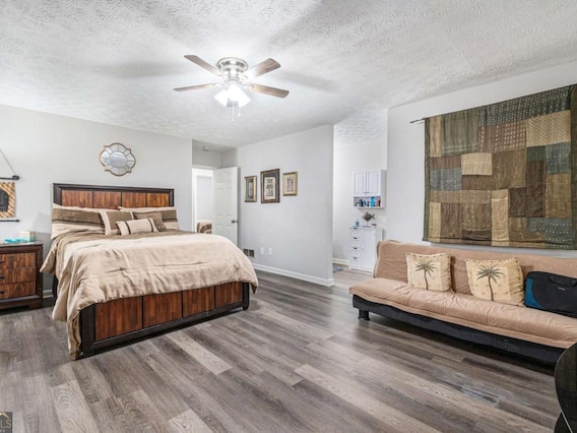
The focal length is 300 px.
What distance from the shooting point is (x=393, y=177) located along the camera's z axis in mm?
4030

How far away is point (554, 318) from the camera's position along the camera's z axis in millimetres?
2376

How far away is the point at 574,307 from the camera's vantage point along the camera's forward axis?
2.46m

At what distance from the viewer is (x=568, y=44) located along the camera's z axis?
102 inches

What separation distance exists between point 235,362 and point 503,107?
357 cm

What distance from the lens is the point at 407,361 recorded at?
2.45 m

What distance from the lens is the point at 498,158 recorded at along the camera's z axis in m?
3.21

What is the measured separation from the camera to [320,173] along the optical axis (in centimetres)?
491

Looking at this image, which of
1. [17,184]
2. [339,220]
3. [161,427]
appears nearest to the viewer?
[161,427]

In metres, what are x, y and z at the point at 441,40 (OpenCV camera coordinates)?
(1.23, -1.42, 2.48)

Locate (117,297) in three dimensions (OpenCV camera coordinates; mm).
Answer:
(-1490, 701, 2529)

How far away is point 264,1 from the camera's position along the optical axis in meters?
1.95

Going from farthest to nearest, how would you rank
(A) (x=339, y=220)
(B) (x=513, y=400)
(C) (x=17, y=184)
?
(A) (x=339, y=220)
(C) (x=17, y=184)
(B) (x=513, y=400)

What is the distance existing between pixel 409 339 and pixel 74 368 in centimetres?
284

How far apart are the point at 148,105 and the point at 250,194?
2.80 meters

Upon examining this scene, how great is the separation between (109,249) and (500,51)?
3.82 meters

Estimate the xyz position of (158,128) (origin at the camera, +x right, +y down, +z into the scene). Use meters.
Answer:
(-2.13, -1.44, 4.81)

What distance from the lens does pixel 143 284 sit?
270cm

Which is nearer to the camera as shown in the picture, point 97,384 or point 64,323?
point 97,384

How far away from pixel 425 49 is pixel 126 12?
2357 millimetres

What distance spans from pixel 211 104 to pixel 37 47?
1765 millimetres

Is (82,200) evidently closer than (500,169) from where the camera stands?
No

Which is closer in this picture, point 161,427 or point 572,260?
point 161,427
